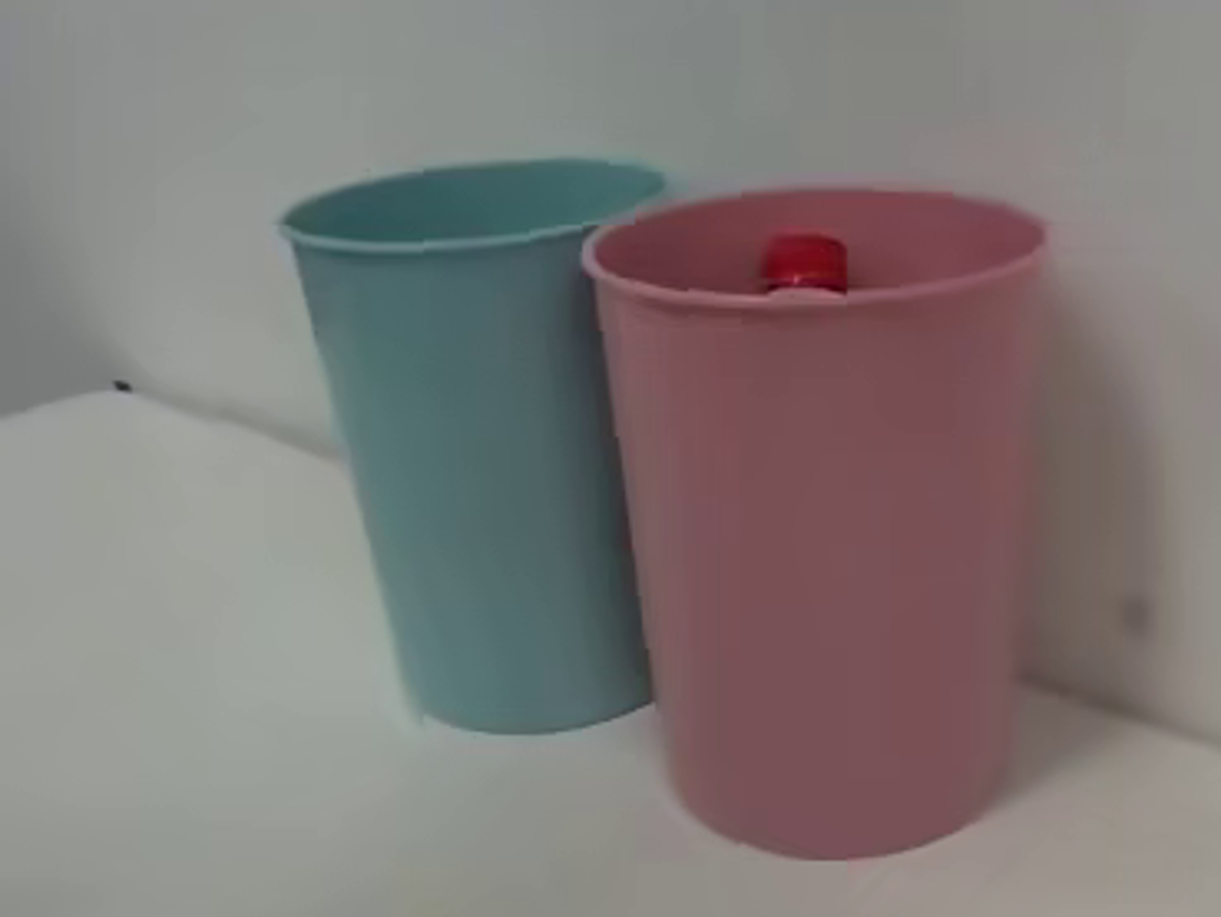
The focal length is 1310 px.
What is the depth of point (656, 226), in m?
0.497
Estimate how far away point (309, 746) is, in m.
0.588
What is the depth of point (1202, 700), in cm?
55.3
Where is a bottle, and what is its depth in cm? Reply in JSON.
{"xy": [812, 263], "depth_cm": 51.7}
